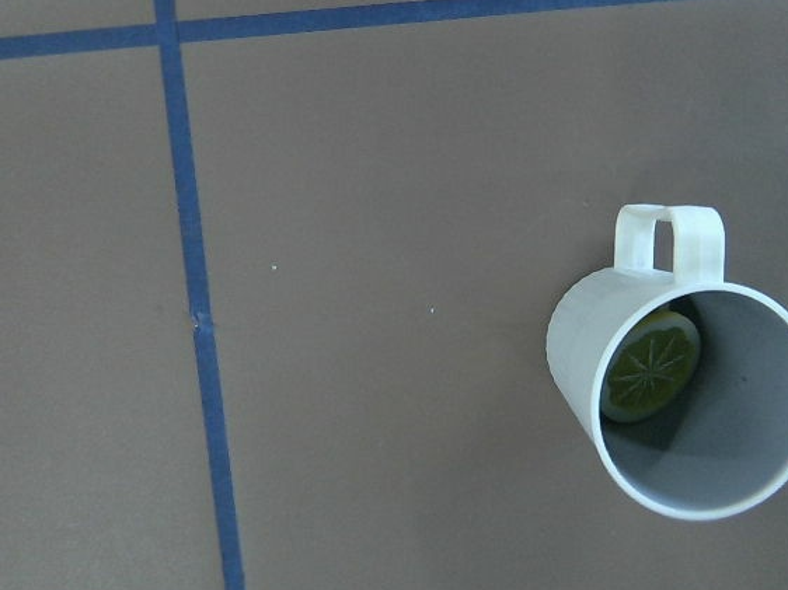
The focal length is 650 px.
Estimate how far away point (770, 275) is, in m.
0.324
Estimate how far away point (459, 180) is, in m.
0.313
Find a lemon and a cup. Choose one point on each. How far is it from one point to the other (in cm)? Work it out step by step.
Lemon: pixel (655, 359), depth ~ 30.4 cm
Cup: pixel (705, 460), depth ~ 27.0 cm
Offset across the image ~ 3.8 cm
Depth offset = 30.4 - 27.0 = 3.4 cm
Distance = sqrt(offset across the image**2 + depth offset**2) = sqrt(3.8**2 + 3.4**2) = 5.1 cm
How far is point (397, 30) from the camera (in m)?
0.305
